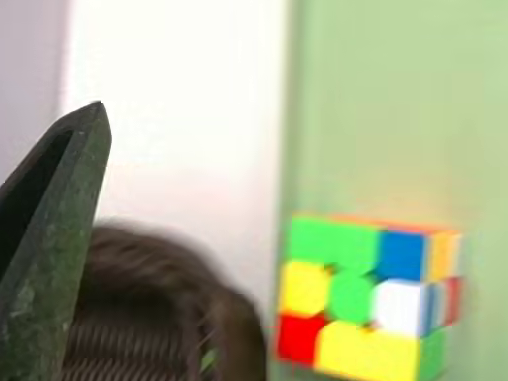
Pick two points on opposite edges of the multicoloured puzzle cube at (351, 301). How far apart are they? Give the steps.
True size ≈ 7.3 cm
Opposite edges: (281, 294), (458, 314)
Size in the image = sqrt((458 - 281)^2 + (314 - 294)^2) = 178 px
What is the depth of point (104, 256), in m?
0.234
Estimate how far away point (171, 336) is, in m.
0.331
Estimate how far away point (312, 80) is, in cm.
31.8
